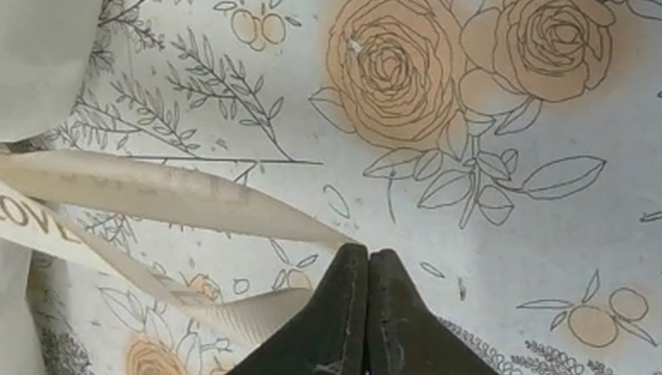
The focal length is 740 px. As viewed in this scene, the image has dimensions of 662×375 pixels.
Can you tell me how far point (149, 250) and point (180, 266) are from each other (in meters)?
0.01

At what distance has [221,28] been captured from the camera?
211 mm

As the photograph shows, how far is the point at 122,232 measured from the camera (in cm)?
27.1

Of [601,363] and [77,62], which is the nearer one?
[601,363]

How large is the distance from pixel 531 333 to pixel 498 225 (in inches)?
1.13

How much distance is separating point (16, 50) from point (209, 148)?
0.199 feet

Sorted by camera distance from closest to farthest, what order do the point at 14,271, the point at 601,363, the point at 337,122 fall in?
the point at 601,363 → the point at 337,122 → the point at 14,271

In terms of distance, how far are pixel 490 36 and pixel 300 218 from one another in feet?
0.22

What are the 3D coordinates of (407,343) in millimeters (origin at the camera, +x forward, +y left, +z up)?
(92, -10, -19)

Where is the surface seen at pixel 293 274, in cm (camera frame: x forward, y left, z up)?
(22.7, 1.1, -2.6)

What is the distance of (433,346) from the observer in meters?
0.09

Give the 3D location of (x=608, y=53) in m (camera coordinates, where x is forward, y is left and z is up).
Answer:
(0.148, -0.057, 0.027)

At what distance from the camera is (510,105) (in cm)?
16.5

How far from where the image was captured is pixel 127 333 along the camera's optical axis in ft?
0.96

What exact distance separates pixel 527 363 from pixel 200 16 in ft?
0.43

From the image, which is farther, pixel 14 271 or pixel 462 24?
pixel 14 271

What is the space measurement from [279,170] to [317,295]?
0.10 meters

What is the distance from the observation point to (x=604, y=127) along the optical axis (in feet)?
0.50

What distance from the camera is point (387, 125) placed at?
0.19m

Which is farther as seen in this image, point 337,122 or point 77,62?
point 77,62

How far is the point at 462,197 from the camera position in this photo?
0.18 m

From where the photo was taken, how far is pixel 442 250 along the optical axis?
0.621 feet

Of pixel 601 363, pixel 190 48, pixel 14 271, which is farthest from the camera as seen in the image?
pixel 14 271
